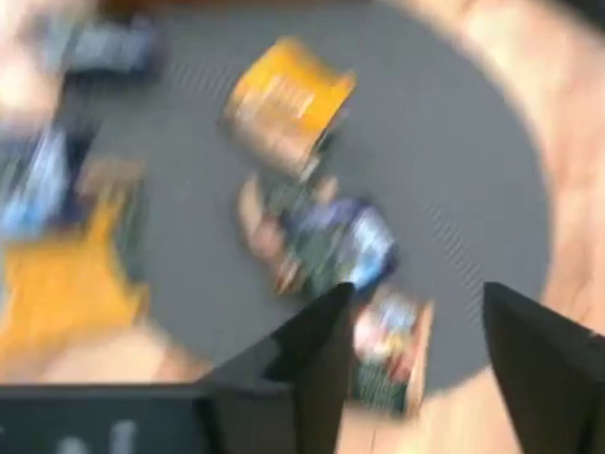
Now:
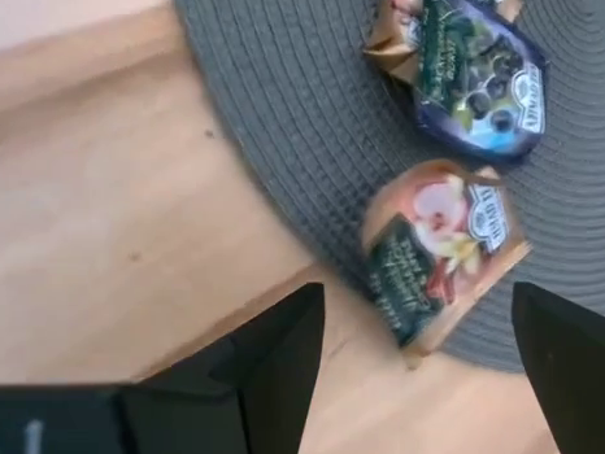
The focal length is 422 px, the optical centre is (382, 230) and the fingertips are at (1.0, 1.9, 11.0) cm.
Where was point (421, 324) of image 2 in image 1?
[406, 397]
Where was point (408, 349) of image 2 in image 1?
[408, 414]
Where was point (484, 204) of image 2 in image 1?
[389, 310]
